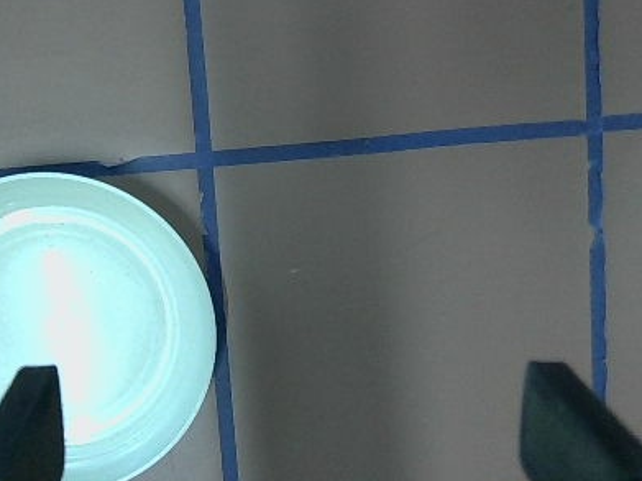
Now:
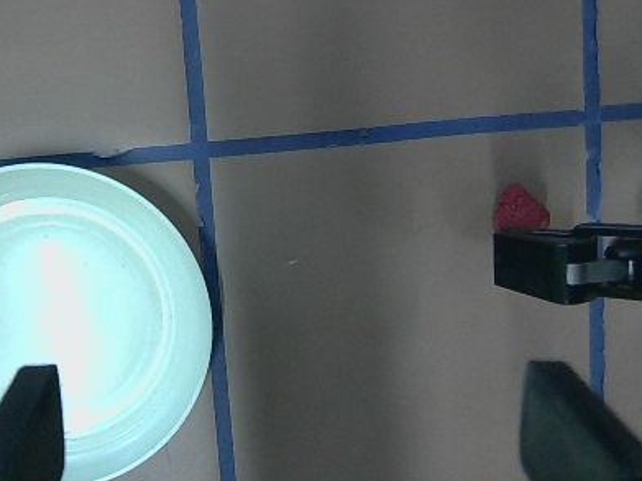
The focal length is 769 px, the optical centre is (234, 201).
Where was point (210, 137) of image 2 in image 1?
[215, 146]
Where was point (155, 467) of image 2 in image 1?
[158, 473]
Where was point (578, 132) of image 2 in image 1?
[580, 141]
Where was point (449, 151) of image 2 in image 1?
[451, 161]
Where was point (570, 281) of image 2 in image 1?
moved
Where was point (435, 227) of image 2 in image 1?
[437, 236]
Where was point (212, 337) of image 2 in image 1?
[216, 346]
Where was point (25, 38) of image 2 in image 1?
[31, 48]
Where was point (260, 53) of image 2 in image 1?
[263, 63]
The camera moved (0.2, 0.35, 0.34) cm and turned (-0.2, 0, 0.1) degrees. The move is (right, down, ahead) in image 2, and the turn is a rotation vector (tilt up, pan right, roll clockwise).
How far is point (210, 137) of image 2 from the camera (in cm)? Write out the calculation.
Match in image 1: (215, 146)
Lens distortion: small
Without the rotation = (215, 146) rotated by (0.2, 0, -0.1) degrees = (215, 143)
Disparity in y = 143 - 137 = 6 px, too small to triangulate
Depth by eye: about 46.3 cm
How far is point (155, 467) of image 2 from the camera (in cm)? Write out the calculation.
Match in image 1: (158, 473)
Lens distortion: small
Without the rotation = (158, 473) rotated by (0.2, 0, -0.1) degrees = (159, 470)
Disparity in x = 159 - 155 = 4 px, too small to triangulate
Depth by eye: about 48.9 cm
